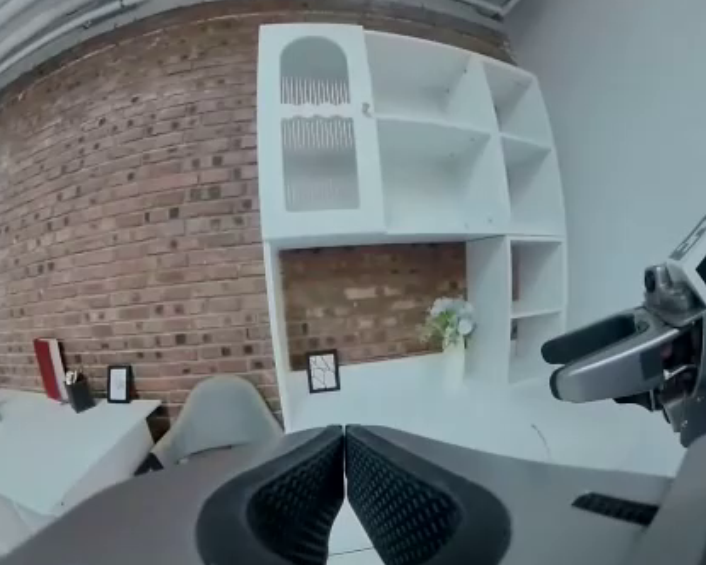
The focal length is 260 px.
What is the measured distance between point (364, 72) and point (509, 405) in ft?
3.39

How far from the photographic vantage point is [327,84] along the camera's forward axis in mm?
595

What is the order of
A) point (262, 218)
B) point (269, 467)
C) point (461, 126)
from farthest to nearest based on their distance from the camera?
point (461, 126) → point (262, 218) → point (269, 467)

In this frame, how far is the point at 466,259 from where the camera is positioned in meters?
0.95

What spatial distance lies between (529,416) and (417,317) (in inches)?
21.04

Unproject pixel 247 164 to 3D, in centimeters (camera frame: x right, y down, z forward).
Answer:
(-37.7, -43.6, 85.9)

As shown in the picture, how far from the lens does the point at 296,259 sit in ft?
2.97

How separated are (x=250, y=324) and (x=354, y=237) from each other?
1.626 feet

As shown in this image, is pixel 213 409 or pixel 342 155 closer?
pixel 342 155

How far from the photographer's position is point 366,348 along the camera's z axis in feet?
3.18

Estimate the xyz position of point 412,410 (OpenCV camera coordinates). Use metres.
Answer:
(0.178, 0.373, 0.690)

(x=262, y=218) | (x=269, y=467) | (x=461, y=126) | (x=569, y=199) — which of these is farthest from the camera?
(x=569, y=199)

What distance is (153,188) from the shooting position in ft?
2.58

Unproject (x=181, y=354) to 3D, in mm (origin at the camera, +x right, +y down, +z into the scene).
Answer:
(-645, 264, 827)

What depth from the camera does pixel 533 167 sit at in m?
0.86

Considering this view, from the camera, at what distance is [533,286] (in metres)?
0.93

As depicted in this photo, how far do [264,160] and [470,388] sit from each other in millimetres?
916

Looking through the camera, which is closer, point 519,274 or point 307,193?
point 307,193

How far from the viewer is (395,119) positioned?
648 mm

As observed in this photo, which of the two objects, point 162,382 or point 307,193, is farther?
point 162,382

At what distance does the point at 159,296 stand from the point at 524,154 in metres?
1.45

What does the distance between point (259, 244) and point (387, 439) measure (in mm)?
885

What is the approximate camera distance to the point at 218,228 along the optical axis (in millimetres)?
847
